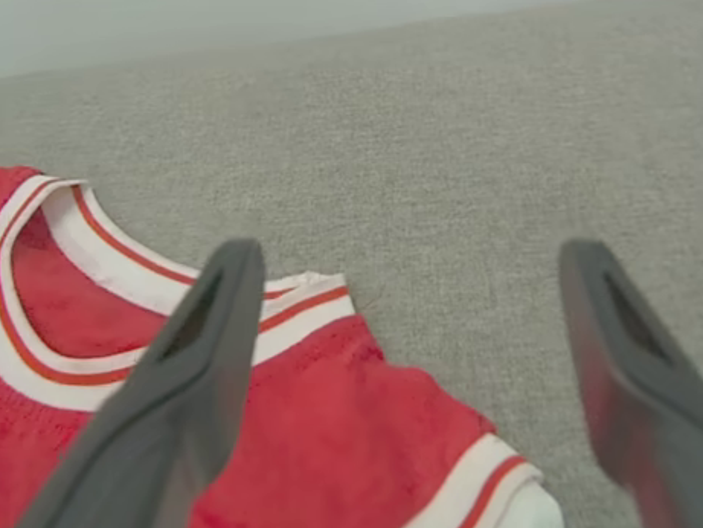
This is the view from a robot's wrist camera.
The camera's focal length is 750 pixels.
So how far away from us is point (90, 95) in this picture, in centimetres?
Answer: Roughly 40.9 centimetres.
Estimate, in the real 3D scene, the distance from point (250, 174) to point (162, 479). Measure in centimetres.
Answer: I get 24.5 centimetres.
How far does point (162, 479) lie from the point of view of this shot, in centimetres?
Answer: 7.6 centimetres, roughly.
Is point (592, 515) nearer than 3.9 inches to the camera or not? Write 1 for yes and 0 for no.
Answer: 0
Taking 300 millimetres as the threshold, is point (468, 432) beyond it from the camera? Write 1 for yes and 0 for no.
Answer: 0
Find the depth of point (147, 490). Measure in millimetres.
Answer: 74 millimetres, roughly.
